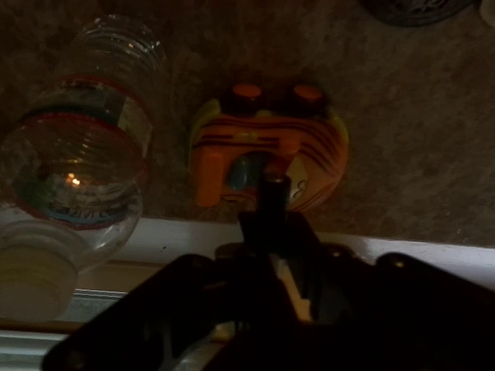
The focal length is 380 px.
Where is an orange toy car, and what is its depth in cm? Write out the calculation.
Position in the image: (286, 139)
Edge pixels: (189, 144), (347, 149)
Size in the image = sqrt((347 - 189)^2 + (149 - 144)^2) = 158 px
Real size: about 11.0 cm
Depth = focal length * real size / size in the image = 380 * 11.0 / 158 = 26.5 cm
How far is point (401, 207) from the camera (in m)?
0.360
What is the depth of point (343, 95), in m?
0.284
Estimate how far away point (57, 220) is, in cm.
12.9
